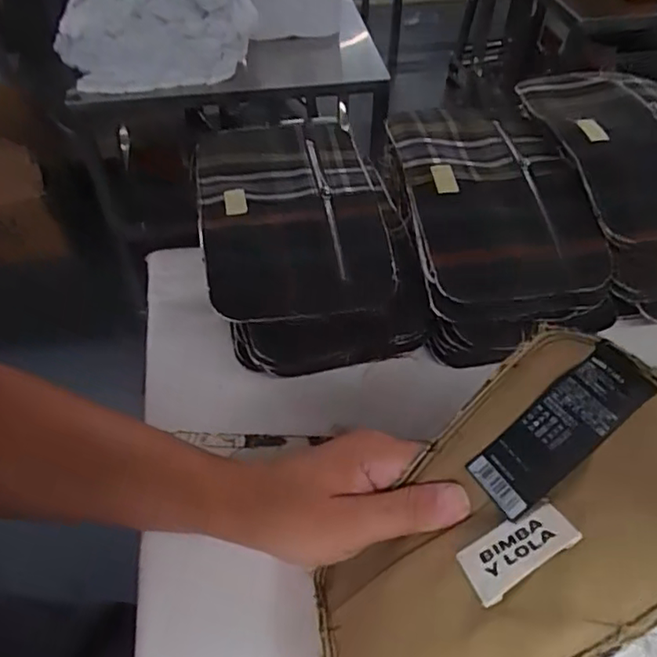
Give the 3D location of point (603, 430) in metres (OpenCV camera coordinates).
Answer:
(0.124, 0.046, 0.273)

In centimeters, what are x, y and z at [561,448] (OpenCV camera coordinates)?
(10.8, 5.6, 28.0)

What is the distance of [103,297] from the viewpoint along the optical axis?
5.893ft

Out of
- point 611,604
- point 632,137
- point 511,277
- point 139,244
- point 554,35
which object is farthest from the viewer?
point 554,35

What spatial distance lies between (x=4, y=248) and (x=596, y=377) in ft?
5.873

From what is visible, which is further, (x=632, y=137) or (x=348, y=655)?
(x=632, y=137)

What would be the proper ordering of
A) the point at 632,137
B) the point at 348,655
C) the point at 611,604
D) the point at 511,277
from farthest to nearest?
1. the point at 632,137
2. the point at 511,277
3. the point at 348,655
4. the point at 611,604

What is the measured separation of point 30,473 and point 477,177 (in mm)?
360

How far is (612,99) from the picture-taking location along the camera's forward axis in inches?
19.49

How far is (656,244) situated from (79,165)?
1646 millimetres

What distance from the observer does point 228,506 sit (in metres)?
0.319

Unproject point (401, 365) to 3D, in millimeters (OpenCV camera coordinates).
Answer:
(55, 28, 458)

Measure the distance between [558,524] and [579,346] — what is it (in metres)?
0.085

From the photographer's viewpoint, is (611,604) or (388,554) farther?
(388,554)

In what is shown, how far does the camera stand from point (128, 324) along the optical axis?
5.916 ft

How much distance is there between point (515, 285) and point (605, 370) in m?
0.125

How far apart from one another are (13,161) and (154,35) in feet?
1.824

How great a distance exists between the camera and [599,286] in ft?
1.346

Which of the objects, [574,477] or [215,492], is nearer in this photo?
[574,477]

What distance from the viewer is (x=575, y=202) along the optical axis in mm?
443

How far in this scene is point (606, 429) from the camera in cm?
27.2

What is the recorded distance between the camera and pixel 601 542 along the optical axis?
0.242m

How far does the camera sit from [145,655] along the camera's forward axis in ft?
1.059
